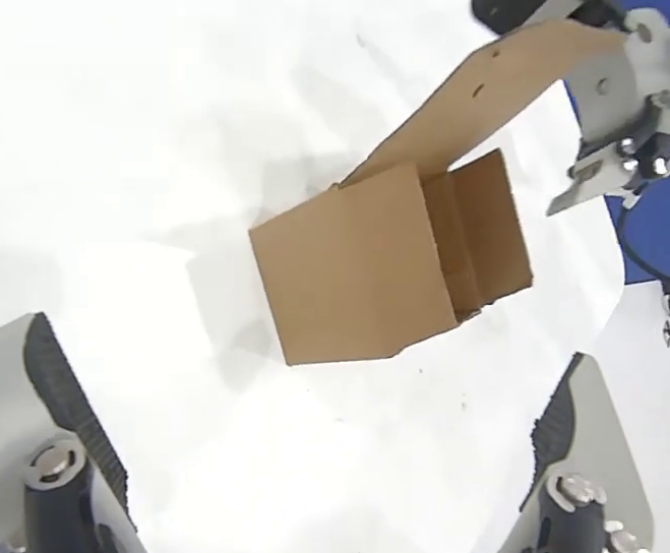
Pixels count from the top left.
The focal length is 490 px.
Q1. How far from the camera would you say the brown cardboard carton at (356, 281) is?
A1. That's 0.234 m.

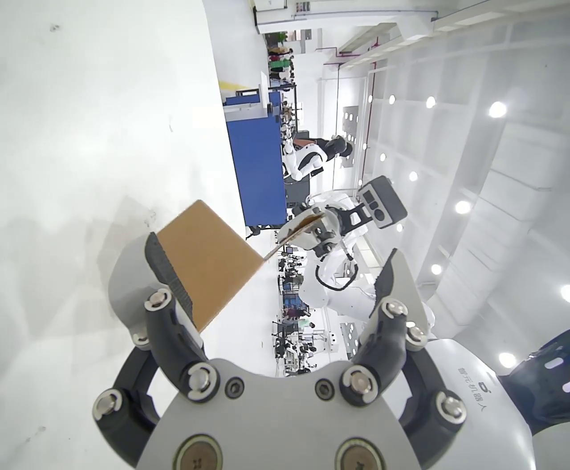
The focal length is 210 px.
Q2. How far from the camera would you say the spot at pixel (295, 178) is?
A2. That's 2.339 m.

